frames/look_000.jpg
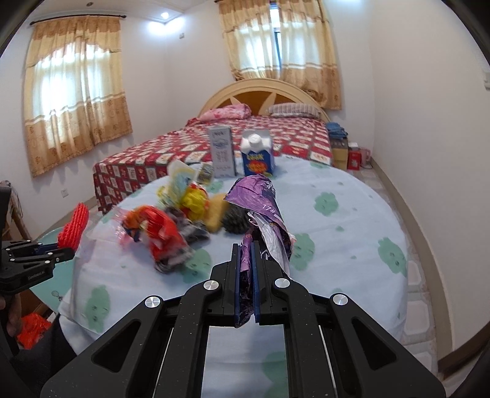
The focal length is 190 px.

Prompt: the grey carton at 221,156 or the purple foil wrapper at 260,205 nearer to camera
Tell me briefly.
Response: Should be the purple foil wrapper.

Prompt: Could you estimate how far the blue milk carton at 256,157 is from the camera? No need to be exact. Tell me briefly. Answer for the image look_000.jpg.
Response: I'd estimate 44 cm.

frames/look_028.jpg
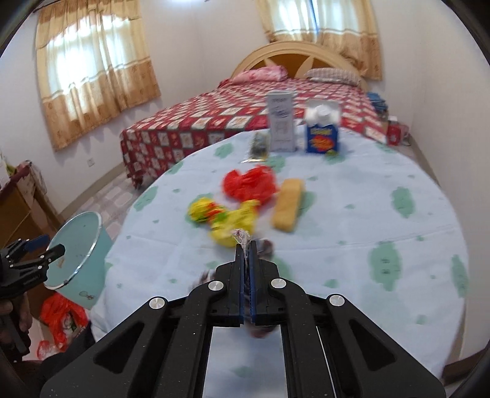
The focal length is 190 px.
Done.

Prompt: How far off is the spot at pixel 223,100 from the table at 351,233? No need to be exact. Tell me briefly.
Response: ~120 cm

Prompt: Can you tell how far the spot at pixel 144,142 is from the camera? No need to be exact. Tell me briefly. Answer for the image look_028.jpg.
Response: Close to 106 cm.

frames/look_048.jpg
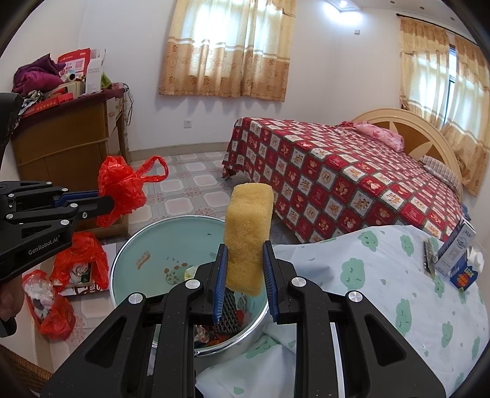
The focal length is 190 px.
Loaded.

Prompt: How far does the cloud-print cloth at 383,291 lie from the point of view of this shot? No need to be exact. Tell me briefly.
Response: It's roughly 20 cm from the lens.

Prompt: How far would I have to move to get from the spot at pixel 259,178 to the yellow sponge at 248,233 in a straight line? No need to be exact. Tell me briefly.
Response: 110 cm or so.

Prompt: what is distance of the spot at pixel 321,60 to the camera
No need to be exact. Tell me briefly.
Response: Estimated at 206 cm.

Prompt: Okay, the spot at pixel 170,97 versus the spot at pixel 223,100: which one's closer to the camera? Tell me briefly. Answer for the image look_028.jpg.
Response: It's the spot at pixel 223,100.

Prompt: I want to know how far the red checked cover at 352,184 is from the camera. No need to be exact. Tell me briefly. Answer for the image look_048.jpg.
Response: Looks like 62 cm.

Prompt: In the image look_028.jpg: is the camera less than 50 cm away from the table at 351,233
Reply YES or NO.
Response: YES

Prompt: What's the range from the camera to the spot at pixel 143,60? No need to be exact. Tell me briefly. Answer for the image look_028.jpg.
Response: Roughly 166 cm from the viewpoint.

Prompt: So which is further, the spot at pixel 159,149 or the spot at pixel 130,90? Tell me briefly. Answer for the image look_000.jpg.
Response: I think the spot at pixel 130,90.

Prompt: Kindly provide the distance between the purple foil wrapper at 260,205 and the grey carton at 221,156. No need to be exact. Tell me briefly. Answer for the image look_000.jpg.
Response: Around 33 cm, point to point.

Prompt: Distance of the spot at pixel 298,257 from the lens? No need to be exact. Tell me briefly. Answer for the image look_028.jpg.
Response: That's 20 cm.

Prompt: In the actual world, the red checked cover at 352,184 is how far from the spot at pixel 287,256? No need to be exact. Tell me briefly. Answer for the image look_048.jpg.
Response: I'd say 45 cm.

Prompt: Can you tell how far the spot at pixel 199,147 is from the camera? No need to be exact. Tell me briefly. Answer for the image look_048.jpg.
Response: About 212 cm from the camera.

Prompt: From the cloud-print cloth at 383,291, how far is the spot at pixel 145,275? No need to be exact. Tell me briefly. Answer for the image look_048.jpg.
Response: It comes to 39 cm.

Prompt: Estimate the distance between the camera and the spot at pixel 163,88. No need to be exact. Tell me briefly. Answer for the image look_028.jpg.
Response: It's 213 cm away.

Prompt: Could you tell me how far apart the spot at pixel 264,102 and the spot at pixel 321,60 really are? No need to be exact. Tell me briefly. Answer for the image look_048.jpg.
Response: It's about 123 cm.

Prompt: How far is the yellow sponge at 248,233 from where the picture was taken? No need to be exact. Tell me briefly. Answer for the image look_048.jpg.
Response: 12 cm.

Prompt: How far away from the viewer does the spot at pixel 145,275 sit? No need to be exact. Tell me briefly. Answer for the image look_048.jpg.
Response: Roughly 28 cm from the viewpoint.

